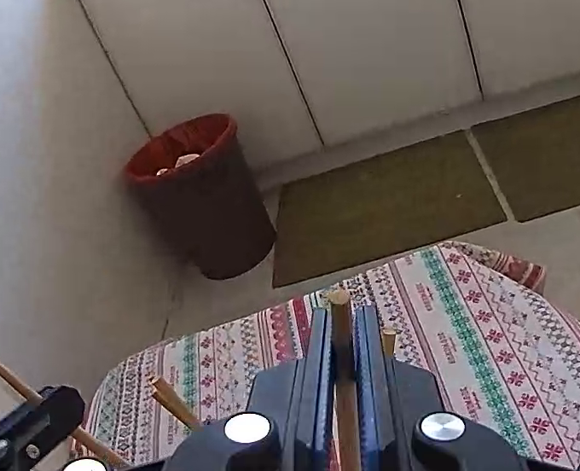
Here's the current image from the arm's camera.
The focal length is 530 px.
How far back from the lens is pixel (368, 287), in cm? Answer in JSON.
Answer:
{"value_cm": 58.7}
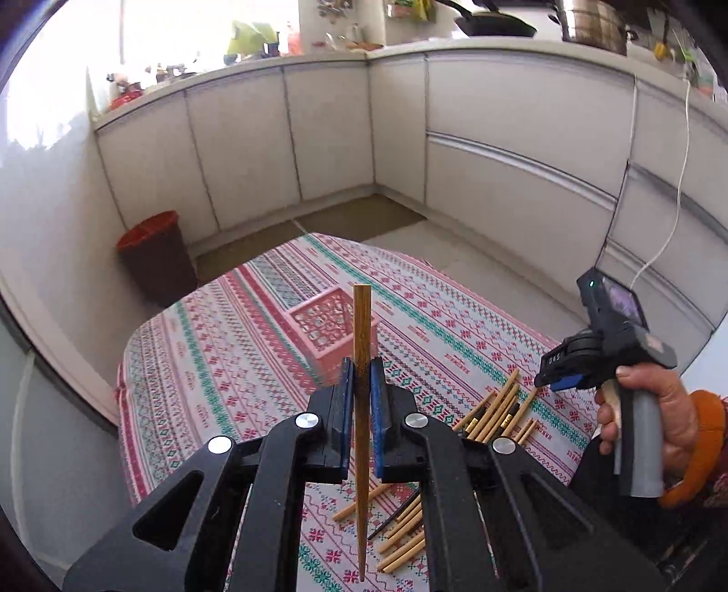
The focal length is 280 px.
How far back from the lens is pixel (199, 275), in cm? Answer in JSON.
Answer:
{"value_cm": 100.0}
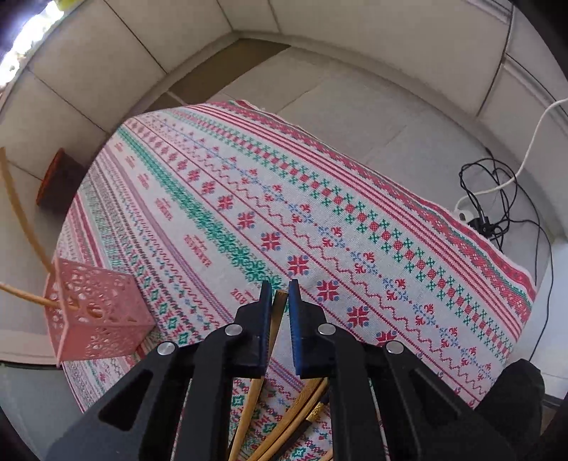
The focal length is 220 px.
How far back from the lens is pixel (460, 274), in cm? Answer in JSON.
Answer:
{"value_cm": 11.8}
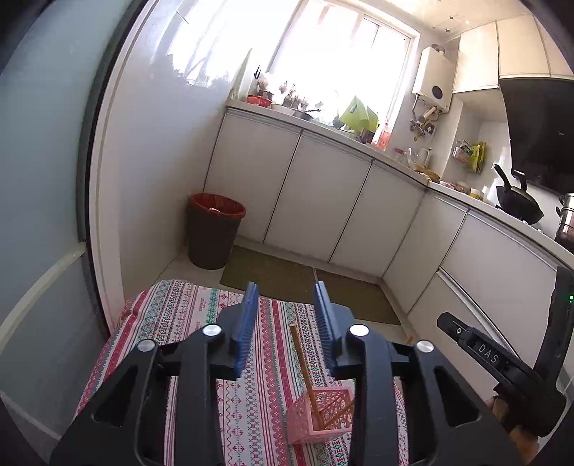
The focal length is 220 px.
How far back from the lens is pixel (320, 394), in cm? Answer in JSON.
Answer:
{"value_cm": 25.9}
